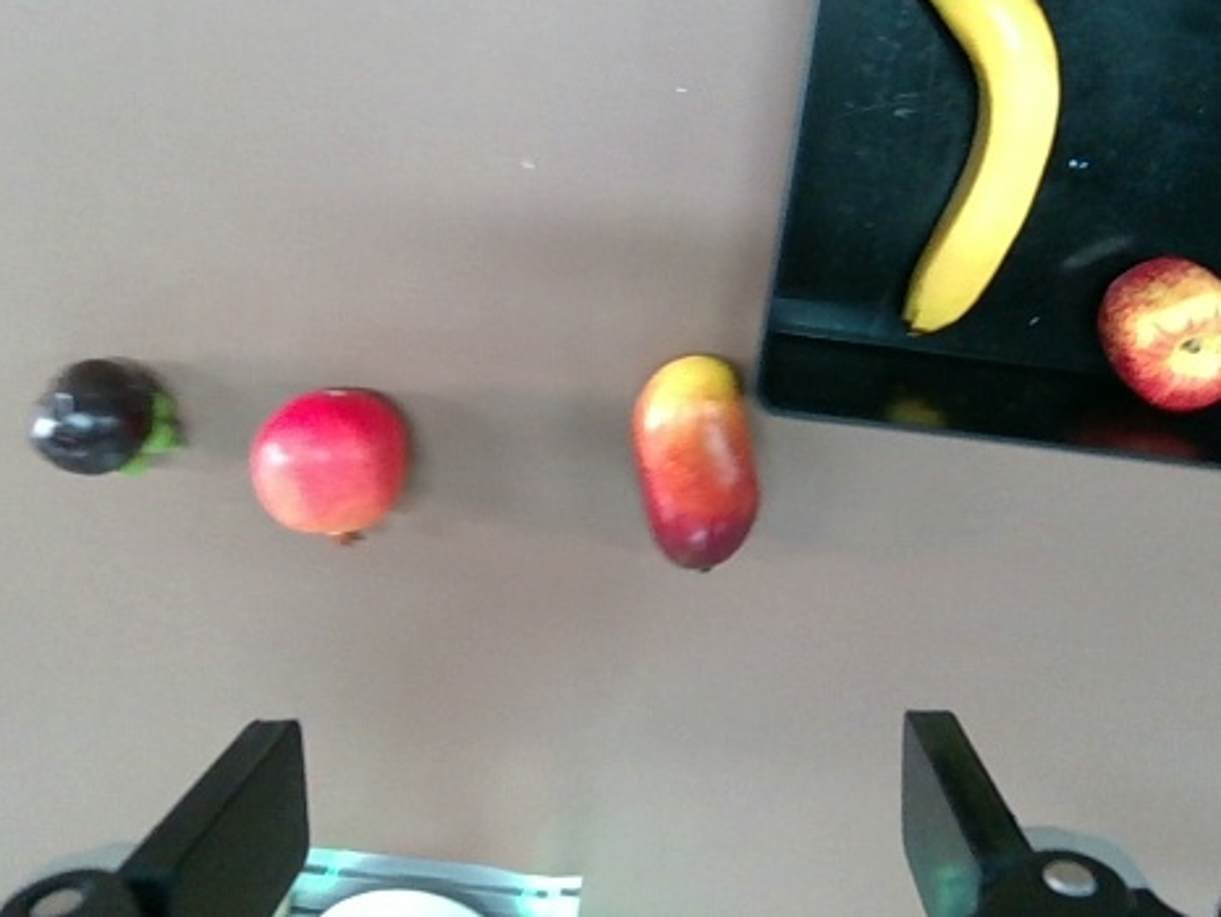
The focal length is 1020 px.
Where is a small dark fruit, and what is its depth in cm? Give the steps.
Location: (100, 420)
Opposite edges: (87, 359), (114, 471)
Size in pixels = sqrt((114 - 87)^2 + (471 - 359)^2) = 115 px
Physical size: about 6.2 cm
Depth = focal length * physical size / size in pixels = 1020 * 6.2 / 115 = 55.0 cm
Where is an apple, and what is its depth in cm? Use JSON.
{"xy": [1175, 334], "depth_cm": 48.9}
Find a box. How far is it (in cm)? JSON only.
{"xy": [1190, 58], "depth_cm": 51.2}
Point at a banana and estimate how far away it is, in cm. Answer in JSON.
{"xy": [983, 129], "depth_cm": 49.9}
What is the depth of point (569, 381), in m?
0.576
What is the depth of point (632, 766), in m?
0.661
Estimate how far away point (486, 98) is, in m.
0.526
